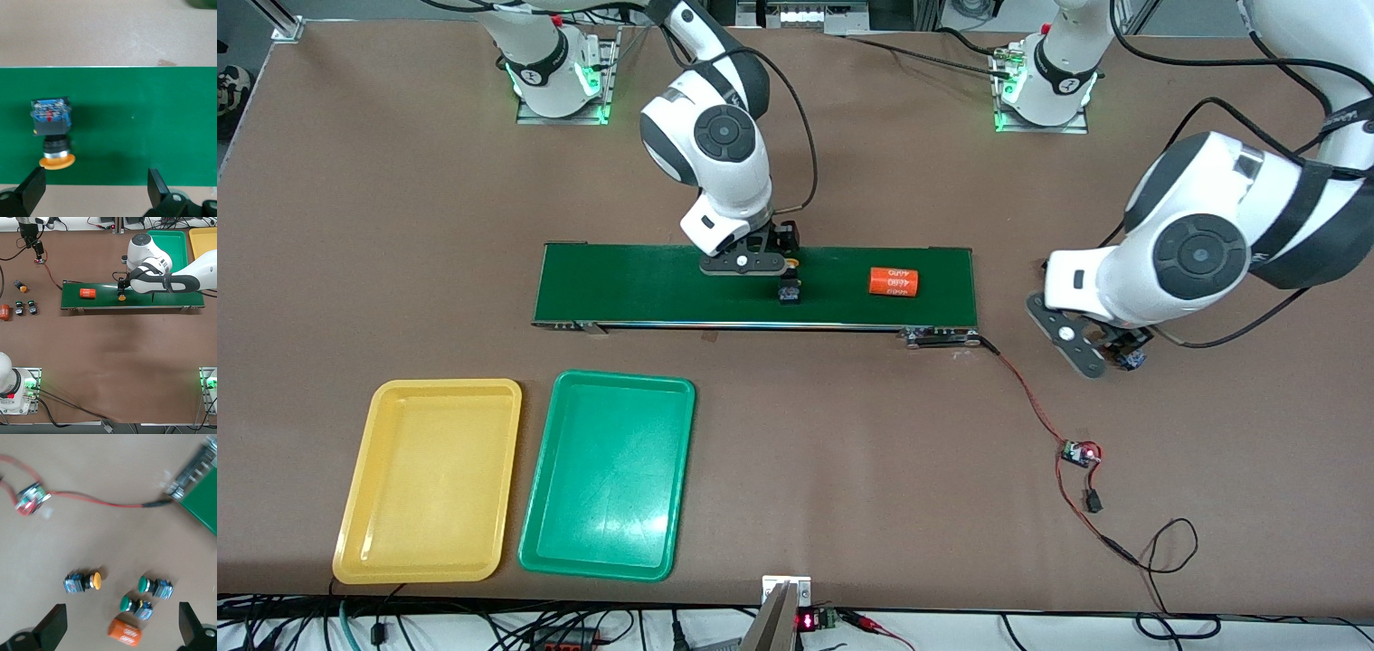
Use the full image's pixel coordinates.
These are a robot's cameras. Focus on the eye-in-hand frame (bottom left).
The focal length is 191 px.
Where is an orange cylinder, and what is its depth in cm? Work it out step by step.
Location: (124, 633)
Edges: (109, 625), (139, 640)
Size in the image = sqrt((139 - 109)^2 + (640 - 625)^2) = 34 px
Physical size: about 8.7 cm
Depth = focal length * physical size / size in the image = 191 * 8.7 / 34 = 48.9 cm
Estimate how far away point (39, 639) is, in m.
0.111
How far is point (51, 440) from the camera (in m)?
0.339
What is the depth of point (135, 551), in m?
0.432
